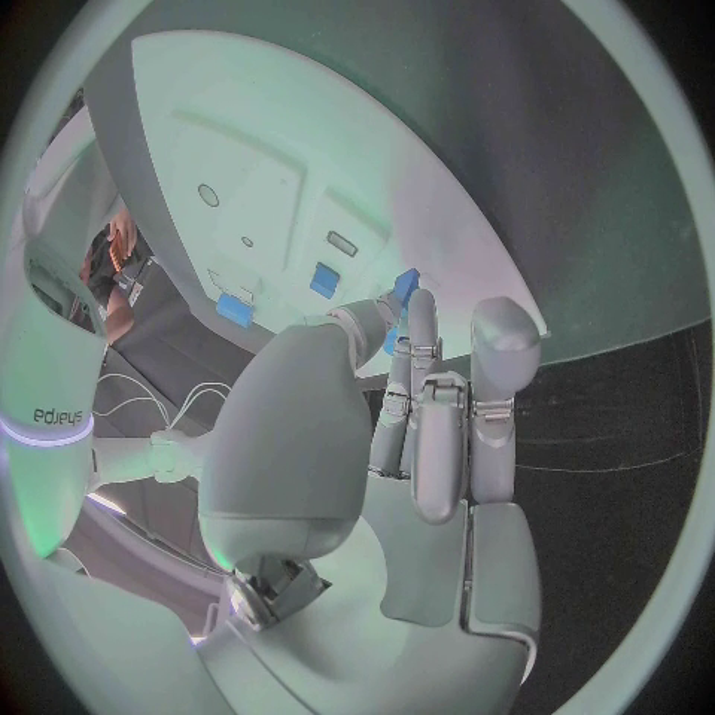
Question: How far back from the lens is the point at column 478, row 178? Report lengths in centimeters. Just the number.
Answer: 8.4

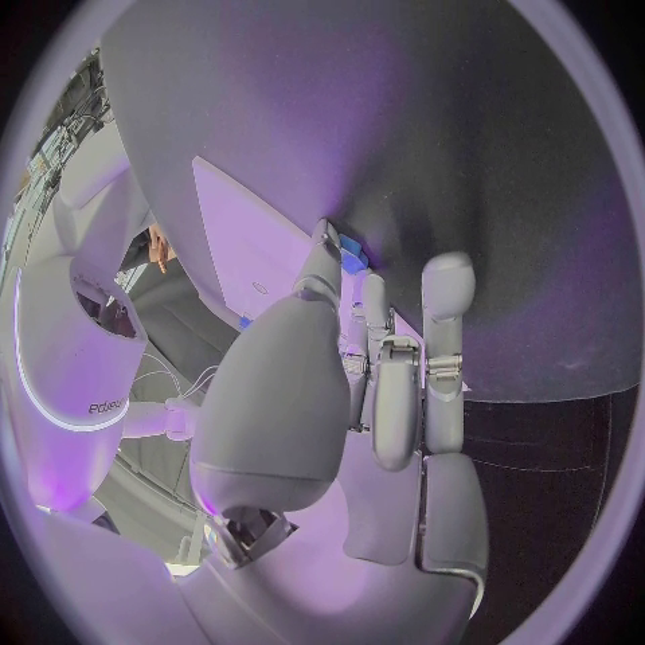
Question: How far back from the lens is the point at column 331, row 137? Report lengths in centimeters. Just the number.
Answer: 6.9

